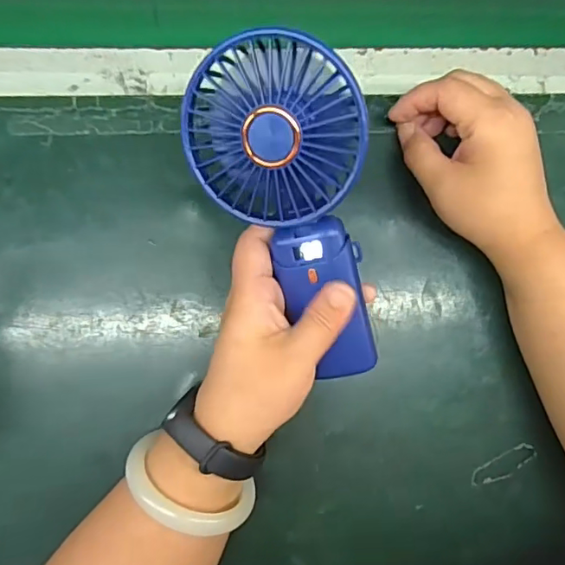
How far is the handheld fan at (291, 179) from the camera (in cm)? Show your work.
Edge pixels: (304, 33), (317, 380)
Real span ≈ 18.0 cm
Span in the image = sqrt((317 - 304)^2 + (380 - 33)^2) = 347 px
Focal length ≈ 530 px
Distance from the camera = focal length * real span / span in the image = 530 * 18.0 / 347 = 27.5 cm
